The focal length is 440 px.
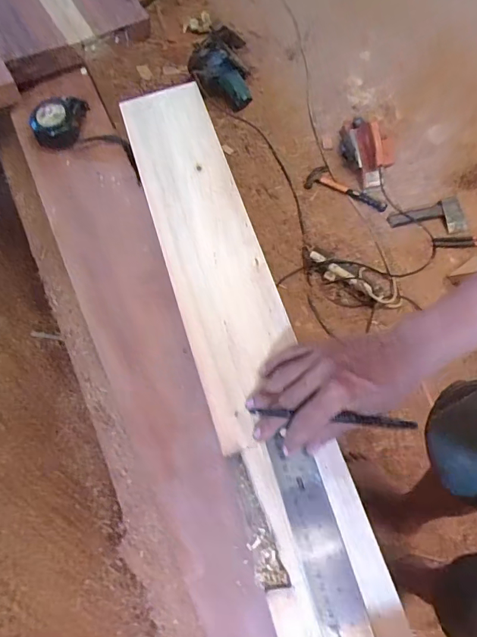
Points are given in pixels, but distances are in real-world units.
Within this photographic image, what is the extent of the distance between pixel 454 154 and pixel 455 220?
0.379 m

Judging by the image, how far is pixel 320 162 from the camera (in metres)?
1.544

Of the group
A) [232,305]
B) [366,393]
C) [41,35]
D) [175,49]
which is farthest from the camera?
[175,49]

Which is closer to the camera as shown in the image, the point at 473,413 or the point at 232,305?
the point at 232,305

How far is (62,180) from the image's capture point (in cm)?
60.5

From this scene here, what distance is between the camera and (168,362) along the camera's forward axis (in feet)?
1.660

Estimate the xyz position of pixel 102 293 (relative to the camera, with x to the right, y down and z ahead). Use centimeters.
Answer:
(-16.8, -3.1, 55.0)

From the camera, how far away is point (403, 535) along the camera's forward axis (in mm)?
1036

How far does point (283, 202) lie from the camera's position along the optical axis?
1456 millimetres

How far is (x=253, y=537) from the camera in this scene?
413mm

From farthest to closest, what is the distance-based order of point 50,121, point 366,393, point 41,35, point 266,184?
point 266,184 > point 41,35 > point 50,121 > point 366,393

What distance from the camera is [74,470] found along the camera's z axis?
695mm

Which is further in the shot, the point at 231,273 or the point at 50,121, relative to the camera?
the point at 50,121

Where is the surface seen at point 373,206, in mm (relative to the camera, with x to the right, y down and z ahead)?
(447, -371, 1469)

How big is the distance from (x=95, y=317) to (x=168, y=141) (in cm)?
23.9

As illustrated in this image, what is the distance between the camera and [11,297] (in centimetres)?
91.9

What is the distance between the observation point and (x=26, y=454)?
706 millimetres

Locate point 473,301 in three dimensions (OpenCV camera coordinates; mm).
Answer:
(196, -14, 372)

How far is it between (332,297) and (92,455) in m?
0.843

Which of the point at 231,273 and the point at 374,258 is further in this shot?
the point at 374,258

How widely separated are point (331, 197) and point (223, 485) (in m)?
1.238

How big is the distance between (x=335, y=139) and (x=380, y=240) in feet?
1.442

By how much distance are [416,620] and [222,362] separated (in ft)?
2.975
